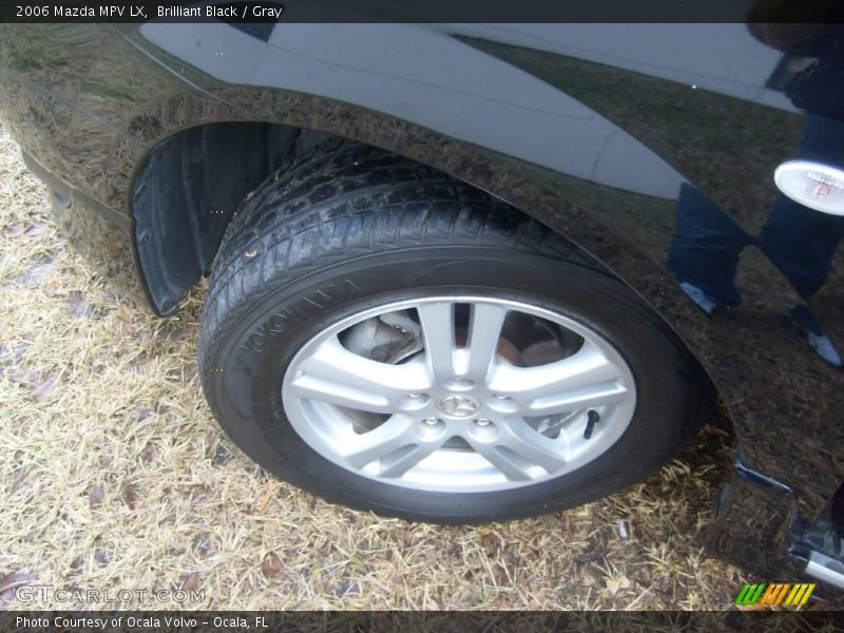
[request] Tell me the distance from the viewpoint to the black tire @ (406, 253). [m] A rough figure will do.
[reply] Roughly 1.3 m from the viewpoint.
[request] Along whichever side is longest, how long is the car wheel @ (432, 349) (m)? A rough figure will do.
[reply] About 0.6 m.
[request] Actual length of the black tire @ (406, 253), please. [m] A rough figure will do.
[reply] Around 0.6 m, longest side.
